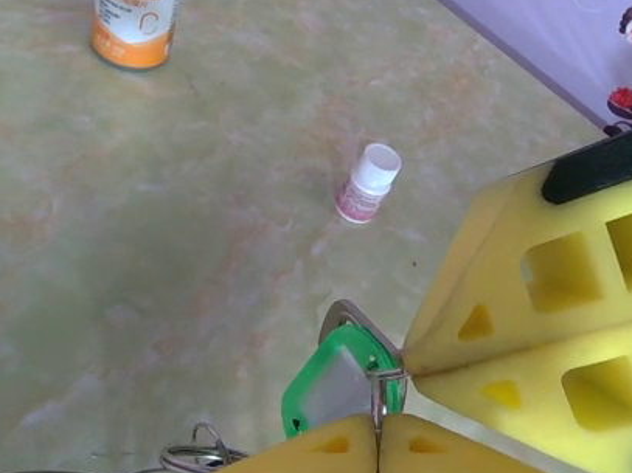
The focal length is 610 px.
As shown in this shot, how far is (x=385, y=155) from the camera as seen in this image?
384mm

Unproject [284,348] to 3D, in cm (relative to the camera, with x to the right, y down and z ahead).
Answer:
(-1.6, 6.0, 33.4)

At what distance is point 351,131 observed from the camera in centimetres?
47.3

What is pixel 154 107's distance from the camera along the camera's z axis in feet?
1.36

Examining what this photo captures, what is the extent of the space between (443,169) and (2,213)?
1.008ft

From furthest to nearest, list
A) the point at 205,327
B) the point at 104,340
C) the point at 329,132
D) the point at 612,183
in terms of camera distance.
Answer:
1. the point at 329,132
2. the point at 205,327
3. the point at 104,340
4. the point at 612,183

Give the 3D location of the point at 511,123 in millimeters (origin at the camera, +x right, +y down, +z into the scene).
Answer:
(187, -108, 566)

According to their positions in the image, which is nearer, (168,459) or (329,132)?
(168,459)

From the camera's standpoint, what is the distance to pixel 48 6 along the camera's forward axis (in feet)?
1.46

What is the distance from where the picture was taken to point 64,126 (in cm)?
38.0

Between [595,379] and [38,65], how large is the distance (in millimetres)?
404

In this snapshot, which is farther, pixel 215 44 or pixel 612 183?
pixel 215 44

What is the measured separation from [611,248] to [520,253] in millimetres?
13

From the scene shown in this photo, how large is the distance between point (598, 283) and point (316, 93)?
1.388 ft

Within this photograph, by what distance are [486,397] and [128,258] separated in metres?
0.28

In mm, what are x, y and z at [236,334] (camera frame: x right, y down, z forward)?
(-41, 52, 330)

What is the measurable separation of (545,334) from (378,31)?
542 mm

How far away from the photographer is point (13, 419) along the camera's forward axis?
0.888 ft

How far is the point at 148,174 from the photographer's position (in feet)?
1.24

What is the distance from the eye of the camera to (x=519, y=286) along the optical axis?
0.292 feet

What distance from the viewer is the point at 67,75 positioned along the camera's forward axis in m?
0.41

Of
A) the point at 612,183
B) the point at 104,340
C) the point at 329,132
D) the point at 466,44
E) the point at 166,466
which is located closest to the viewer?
the point at 612,183

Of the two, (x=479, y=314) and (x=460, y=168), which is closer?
(x=479, y=314)
